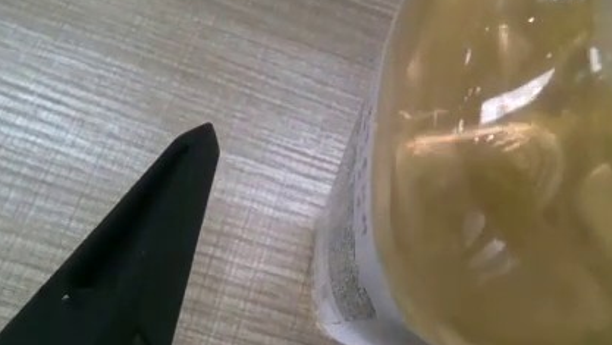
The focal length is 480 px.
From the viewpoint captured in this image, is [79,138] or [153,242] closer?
[153,242]

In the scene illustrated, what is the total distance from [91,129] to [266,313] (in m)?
0.09

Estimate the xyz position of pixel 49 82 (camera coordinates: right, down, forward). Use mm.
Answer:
(-92, -33, 185)

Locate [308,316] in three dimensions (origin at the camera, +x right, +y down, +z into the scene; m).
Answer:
(0.002, 0.052, 0.177)

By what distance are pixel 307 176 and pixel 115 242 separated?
0.11m

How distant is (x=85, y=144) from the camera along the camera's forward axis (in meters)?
0.18

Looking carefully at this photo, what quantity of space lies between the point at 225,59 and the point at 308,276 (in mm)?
91

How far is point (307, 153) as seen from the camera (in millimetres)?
189

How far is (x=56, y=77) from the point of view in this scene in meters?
0.19

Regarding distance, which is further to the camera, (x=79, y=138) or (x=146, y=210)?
(x=79, y=138)

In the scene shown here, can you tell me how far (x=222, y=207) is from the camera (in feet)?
0.60

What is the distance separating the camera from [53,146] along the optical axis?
180 mm

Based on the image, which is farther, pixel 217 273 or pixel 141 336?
pixel 217 273

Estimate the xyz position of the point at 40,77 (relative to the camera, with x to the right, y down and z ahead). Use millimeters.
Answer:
(-95, -35, 185)

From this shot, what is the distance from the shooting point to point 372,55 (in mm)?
201

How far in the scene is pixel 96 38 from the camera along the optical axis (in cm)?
19.0

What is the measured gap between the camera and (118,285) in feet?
0.26

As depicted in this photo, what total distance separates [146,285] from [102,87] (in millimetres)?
123

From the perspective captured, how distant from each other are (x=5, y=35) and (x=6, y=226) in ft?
0.23

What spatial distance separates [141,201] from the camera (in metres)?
0.09
